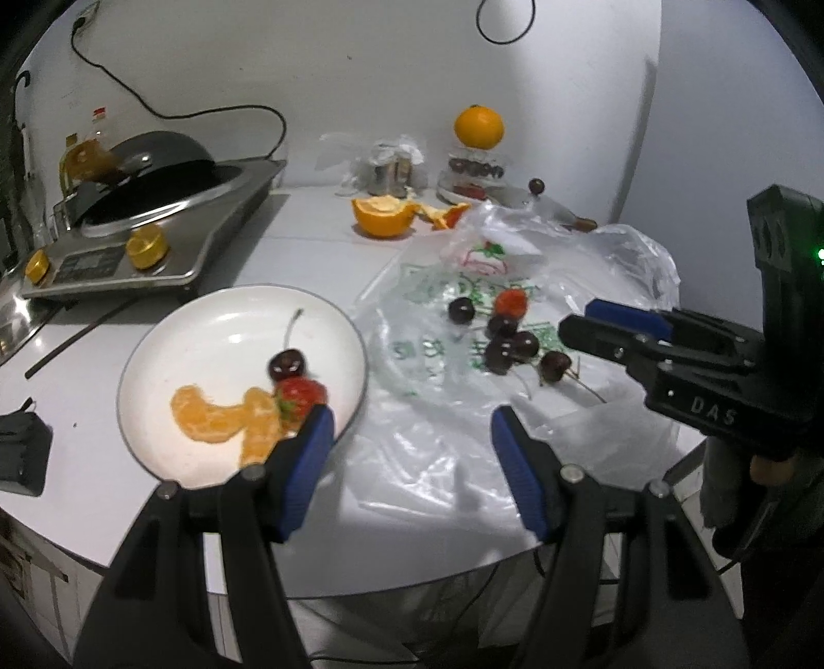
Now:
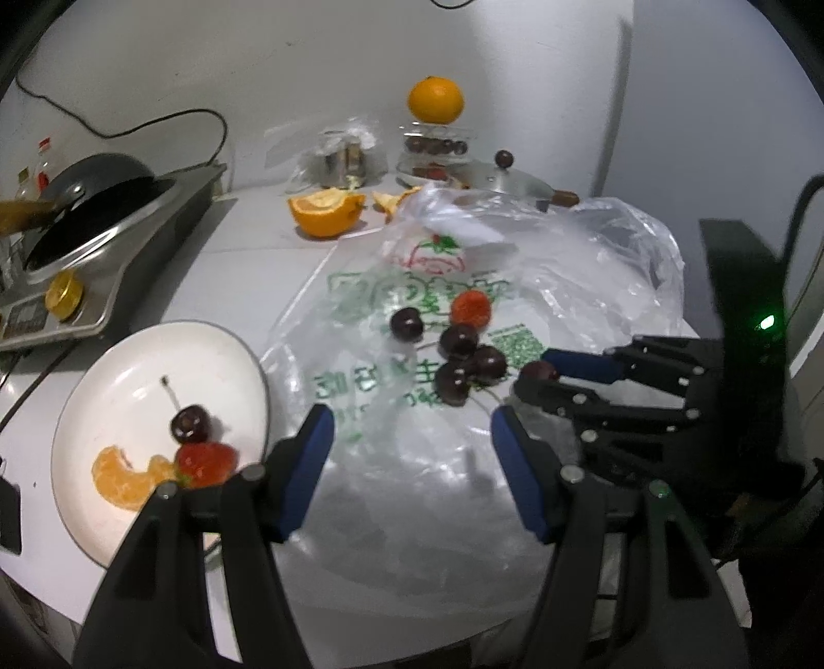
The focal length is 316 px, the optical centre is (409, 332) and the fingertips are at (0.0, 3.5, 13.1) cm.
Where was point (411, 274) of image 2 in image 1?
[462, 273]
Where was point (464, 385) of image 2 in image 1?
[509, 357]
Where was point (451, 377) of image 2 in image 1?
[499, 350]
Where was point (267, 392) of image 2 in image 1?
[361, 345]
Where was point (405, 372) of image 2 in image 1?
[459, 346]
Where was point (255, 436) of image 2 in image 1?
[346, 380]
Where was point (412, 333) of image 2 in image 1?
[464, 318]
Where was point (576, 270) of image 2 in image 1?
[593, 282]
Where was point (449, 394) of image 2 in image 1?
[496, 364]
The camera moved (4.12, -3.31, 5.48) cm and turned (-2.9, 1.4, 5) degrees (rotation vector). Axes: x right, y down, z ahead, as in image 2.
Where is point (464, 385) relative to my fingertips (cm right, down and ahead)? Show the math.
Same point in image 1: (509, 357)
Lens distortion: small
Corrected for the turn = (509, 357) rotated by (2.9, -1.4, -5) degrees = (501, 332)
Disparity in y = 332 - 385 = -53 px
Pixels from centre = 332 - 332 = 0 px
Depth = (focal length · move down - pixels from centre · move ahead) / disparity = (316 · (-3.31) - 0 · 5.48) / (-53) = (-1045.96 - 0) / (-53) = -1045.96 / (-53) = 19.7 cm
Right of the camera = (x - centre x) · depth / focal length = (464 - 409) · 19.7 / 316 = 3.4 cm
Down from the camera = (y - centre y) · depth / focal length = (385 - 332) · 19.7 / 316 = 3.3 cm
From the fingertips = (right, down, depth) - fingertips = (3.4, 3.3, 19.7) - (0.0, 3.5, 13.1) = (3.4, -0.2, 6.6) cm
If I closed now, would that point be between the fingertips? no
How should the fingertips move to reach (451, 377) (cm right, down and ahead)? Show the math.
Same point in image 1: (499, 350)
Lens distortion: small
Corrected for the turn = (499, 350) rotated by (2.9, -1.4, -5) degrees = (491, 326)
Disparity in y = 326 - 377 = -51 px
Pixels from centre = 326 - 332 = -6 px
Depth = (focal length · move down - pixels from centre · move ahead) / disparity = (316 · (-3.31) - (-6) · 5.48) / (-51) = (-1045.96 - (-32.88)) / (-51) = -1013.08 / (-51) = 19.9 cm
Right of the camera = (x - centre x) · depth / focal length = (451 - 409) · 19.9 / 316 = 2.6 cm
Down from the camera = (y - centre y) · depth / focal length = (377 - 332) · 19.9 / 316 = 2.8 cm
From the fingertips = (right, down, depth) - fingertips = (2.6, 2.8, 19.9) - (0.0, 3.5, 13.1) = (2.6, -0.7, 6.8) cm
If I closed now, would that point be between the fingertips? no
